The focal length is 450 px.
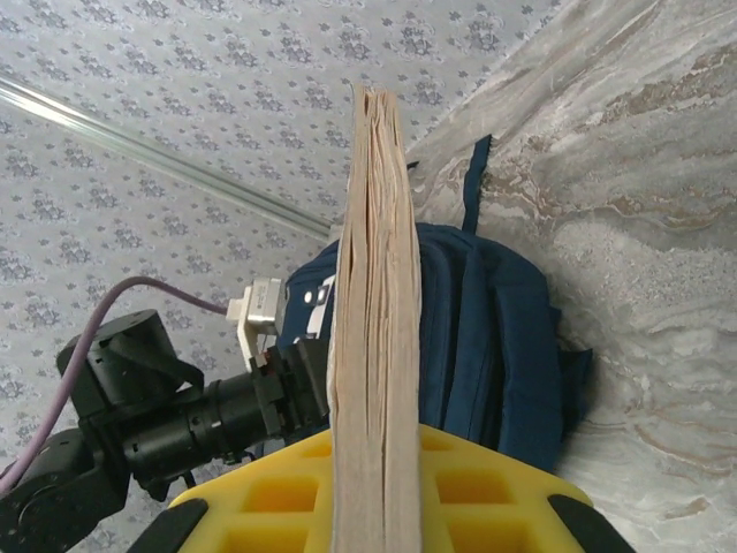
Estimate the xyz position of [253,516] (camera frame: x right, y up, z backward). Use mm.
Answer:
(-16, -32, -60)

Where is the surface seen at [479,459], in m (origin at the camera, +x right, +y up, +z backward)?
(0.018, -0.030, -0.074)

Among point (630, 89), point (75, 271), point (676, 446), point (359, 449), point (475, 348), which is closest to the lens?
point (359, 449)

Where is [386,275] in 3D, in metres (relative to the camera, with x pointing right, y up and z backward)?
(0.002, 0.000, -0.072)

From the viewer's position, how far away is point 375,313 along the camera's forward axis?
6.9cm

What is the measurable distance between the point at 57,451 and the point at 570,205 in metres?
0.422

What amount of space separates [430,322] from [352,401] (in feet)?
0.963

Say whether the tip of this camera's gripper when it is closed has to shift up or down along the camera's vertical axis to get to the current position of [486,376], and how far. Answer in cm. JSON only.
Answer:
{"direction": "down", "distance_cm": 3.1}

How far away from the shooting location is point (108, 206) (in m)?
0.809

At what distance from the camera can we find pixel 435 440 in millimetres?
82

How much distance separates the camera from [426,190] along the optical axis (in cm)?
64.1

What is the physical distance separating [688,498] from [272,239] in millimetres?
840

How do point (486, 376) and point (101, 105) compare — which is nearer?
point (486, 376)

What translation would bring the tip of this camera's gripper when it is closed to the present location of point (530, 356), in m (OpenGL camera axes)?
(0.106, -0.018, -0.208)

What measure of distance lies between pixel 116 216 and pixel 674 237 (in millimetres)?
844

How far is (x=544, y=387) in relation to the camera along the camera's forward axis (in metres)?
0.297

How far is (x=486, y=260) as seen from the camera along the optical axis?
0.359m

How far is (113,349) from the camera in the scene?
0.912 ft

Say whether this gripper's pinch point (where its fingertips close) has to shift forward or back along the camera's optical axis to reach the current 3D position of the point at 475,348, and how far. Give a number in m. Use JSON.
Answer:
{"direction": "forward", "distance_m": 0.216}

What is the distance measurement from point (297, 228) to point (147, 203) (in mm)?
303

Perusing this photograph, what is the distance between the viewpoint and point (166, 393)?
29.5cm

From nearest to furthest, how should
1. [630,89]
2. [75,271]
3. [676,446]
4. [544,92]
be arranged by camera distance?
1. [676,446]
2. [630,89]
3. [544,92]
4. [75,271]

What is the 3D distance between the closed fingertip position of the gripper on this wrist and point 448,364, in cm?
23.7

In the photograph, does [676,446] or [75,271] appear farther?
[75,271]

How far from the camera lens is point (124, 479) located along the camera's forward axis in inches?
11.38

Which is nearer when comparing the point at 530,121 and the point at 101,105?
the point at 530,121

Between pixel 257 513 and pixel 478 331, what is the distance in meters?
0.268
